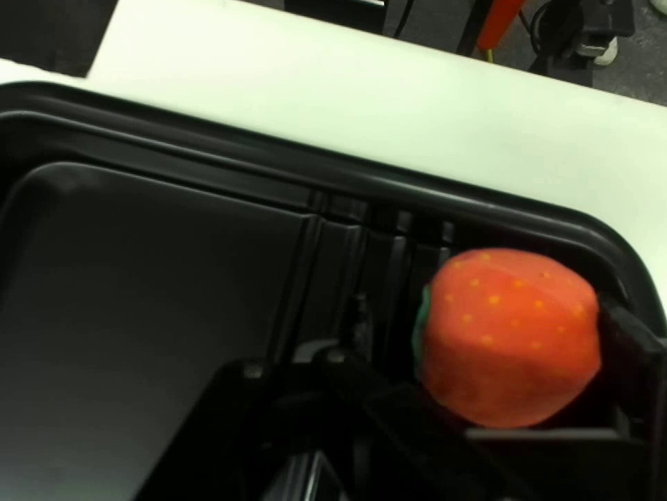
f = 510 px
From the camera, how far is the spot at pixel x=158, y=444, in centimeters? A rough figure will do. I'd estimate 17 cm.
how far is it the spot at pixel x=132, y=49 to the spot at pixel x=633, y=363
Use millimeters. About 204 mm apart.
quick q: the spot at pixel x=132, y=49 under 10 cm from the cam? No
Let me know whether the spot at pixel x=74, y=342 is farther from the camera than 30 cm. No
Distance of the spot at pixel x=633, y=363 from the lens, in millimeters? The depth is 126 mm.
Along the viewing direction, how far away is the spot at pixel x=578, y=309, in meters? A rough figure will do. Approximately 0.13 m.
